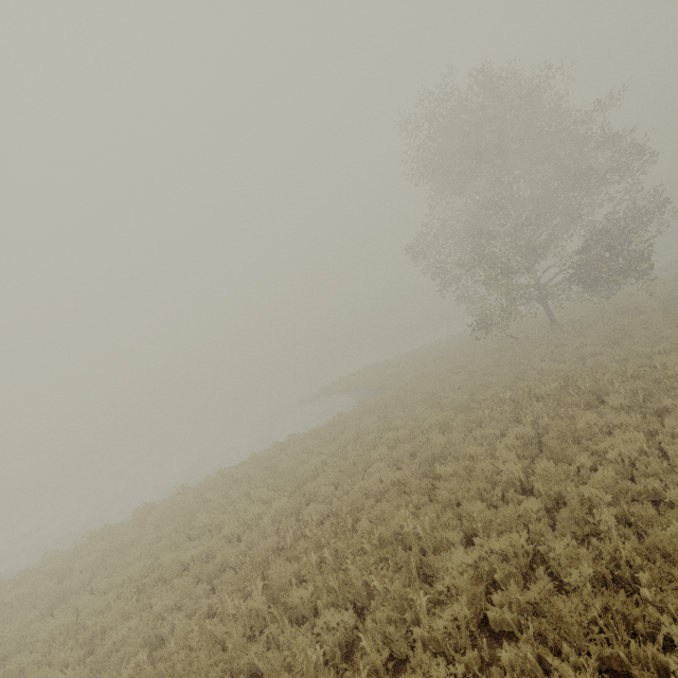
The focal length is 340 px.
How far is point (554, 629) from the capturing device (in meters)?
4.69

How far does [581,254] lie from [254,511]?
72.8 ft

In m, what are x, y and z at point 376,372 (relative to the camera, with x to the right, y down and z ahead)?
(3.79, 3.36, 34.12)

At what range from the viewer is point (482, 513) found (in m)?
6.88

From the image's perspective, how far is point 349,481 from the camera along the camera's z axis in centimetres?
1092

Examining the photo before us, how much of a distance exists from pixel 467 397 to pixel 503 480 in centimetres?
698

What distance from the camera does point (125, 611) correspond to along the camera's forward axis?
8.12m

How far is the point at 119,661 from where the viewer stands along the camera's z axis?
254 inches

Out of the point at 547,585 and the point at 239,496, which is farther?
the point at 239,496

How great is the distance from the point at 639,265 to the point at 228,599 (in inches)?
916

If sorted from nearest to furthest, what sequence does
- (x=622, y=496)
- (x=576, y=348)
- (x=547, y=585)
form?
1. (x=547, y=585)
2. (x=622, y=496)
3. (x=576, y=348)

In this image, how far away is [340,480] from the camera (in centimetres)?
1133

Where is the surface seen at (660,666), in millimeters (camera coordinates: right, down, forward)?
(3560, 3631, 3754)

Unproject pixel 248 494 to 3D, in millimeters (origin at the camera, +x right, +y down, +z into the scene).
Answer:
(-3703, 6345, 13859)

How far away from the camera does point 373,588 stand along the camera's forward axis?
6.18 meters

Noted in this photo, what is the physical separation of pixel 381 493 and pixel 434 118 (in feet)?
70.6

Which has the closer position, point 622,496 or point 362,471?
point 622,496

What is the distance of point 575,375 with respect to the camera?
1272 cm

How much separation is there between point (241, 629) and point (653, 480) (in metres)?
7.95

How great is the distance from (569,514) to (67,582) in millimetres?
13864

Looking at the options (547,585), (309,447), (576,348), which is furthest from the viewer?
(576,348)

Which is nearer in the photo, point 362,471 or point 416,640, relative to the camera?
point 416,640

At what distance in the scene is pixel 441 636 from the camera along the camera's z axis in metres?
4.70
